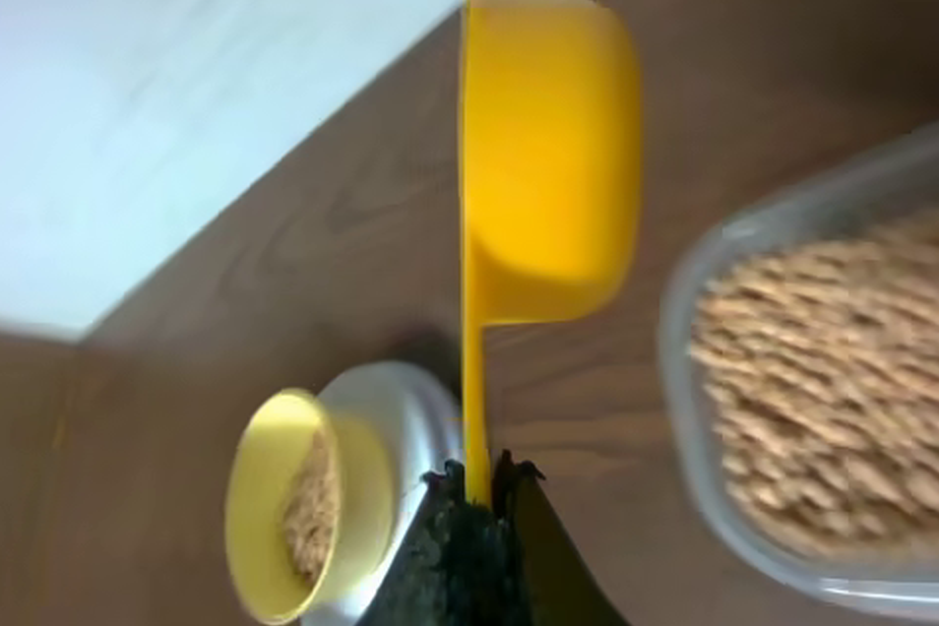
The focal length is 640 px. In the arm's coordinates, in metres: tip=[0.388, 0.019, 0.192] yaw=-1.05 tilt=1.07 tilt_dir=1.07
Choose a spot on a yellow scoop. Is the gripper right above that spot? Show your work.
Yellow scoop: pixel (552, 79)
Spot straight below the gripper: (777, 553)
Gap right in the picture ≈ 0.025 m (measured in the arm's xy plane; from this camera angle, the point appears left of the landing spot)
Gap up in the picture ≈ 0.066 m
Picture right, in the arm's axes = (cos(yaw), sin(yaw)) = (cos(-1.05), sin(-1.05)) = (0.498, -0.867)
Picture up, in the arm's axes = (-sin(yaw), cos(yaw)) = (0.867, 0.498)
Move = gap right × picture right + gap up × picture up = 0.025 × (0.498, -0.867) + 0.066 × (0.867, 0.498) = (0.070, 0.011) m
Target = tip + move = (0.388, 0.019) + (0.070, 0.011) = (0.458, 0.030) m
Length of the move = √(0.070² + 0.011²) = 0.071 m
Lined up (within 0.02 m)? 0.071 ≥ 0.02, so no
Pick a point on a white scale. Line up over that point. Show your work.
White scale: pixel (388, 390)
Spot straight below the gripper: (777, 553)
Gap right in the picture ≈ -0.212 m
Gap up in the picture ≈ 0.093 m
Picture right, in the arm's axes = (cos(yaw), sin(yaw)) = (cos(-1.05), sin(-1.05)) = (0.498, -0.867)
Picture up, in the arm's axes = (-sin(yaw), cos(yaw)) = (0.867, 0.498)
Move = gap right × picture right + gap up × picture up = -0.212 × (0.498, -0.867) + 0.093 × (0.867, 0.498) = (-0.025, 0.230) m
Target = tip + move = (0.388, 0.019) + (-0.025, 0.230) = (0.363, 0.249) m
Length of the move = √((-0.025)² + 0.230²) = 0.231 m
Lined up already (within 0.02 m)? 0.231 ≥ 0.02, so no
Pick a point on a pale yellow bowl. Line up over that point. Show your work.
Pale yellow bowl: pixel (276, 593)
Spot straight below the gripper: (777, 553)
Gap right in the picture ≈ -0.273 m
Gap up in the picture ≈ -0.015 m
Picture right, in the arm's axes = (cos(yaw), sin(yaw)) = (cos(-1.05), sin(-1.05)) = (0.498, -0.867)
Picture up, in the arm's axes = (-sin(yaw), cos(yaw)) = (0.867, 0.498)
Move = gap right × picture right + gap up × picture up = -0.273 × (0.498, -0.867) + (-0.015) × (0.867, 0.498) = (-0.149, 0.229) m
Target = tip + move = (0.388, 0.019) + (-0.149, 0.229) = (0.239, 0.248) m
Length of the move = √((-0.149)² + 0.229²) = 0.273 m
Lined up already (within 0.02 m)? 0.273 ≥ 0.02, so no
